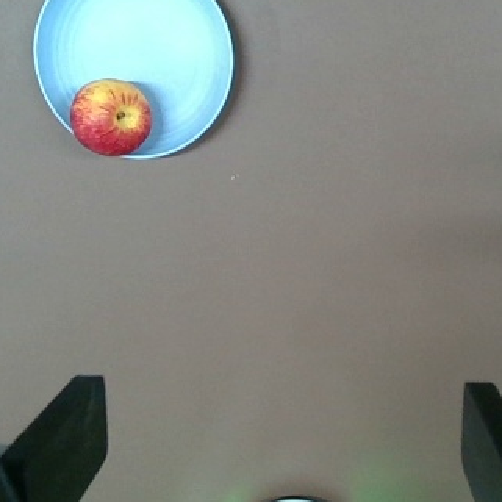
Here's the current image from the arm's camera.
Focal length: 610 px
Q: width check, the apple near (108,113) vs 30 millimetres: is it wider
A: Yes.
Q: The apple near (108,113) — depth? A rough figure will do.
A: 570 millimetres.
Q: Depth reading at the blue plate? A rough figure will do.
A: 601 millimetres.
